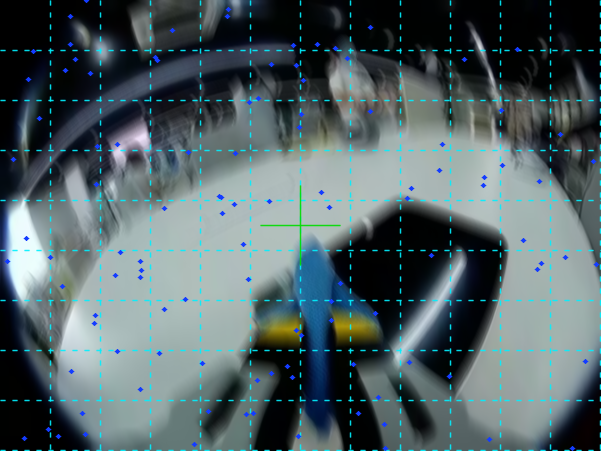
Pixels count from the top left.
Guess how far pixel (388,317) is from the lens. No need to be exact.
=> approximately 119 millimeters
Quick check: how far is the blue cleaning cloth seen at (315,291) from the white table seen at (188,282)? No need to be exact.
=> approximately 173 millimeters
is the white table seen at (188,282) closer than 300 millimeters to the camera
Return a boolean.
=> true
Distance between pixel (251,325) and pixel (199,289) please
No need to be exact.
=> approximately 88 millimeters
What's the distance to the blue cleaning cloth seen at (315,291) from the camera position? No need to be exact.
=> approximately 117 millimeters
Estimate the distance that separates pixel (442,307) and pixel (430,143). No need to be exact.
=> approximately 749 millimeters
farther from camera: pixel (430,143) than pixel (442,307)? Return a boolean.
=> true
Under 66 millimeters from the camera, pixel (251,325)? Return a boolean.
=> false
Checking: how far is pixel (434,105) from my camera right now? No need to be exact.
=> approximately 1010 millimeters
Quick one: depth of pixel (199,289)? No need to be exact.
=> approximately 186 millimeters
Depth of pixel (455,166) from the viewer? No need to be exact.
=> approximately 365 millimeters
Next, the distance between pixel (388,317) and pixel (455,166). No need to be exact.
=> approximately 434 millimeters
